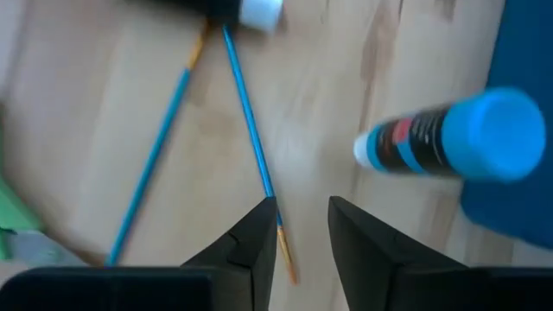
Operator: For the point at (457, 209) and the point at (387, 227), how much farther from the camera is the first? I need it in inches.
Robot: around 5.1 in
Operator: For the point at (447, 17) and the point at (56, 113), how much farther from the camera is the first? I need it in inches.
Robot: around 2.1 in
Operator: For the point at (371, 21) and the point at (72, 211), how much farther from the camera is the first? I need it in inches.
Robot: around 1.6 in
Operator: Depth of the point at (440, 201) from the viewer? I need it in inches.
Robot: around 8.0 in
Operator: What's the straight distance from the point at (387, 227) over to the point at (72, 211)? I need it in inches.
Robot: around 6.6 in
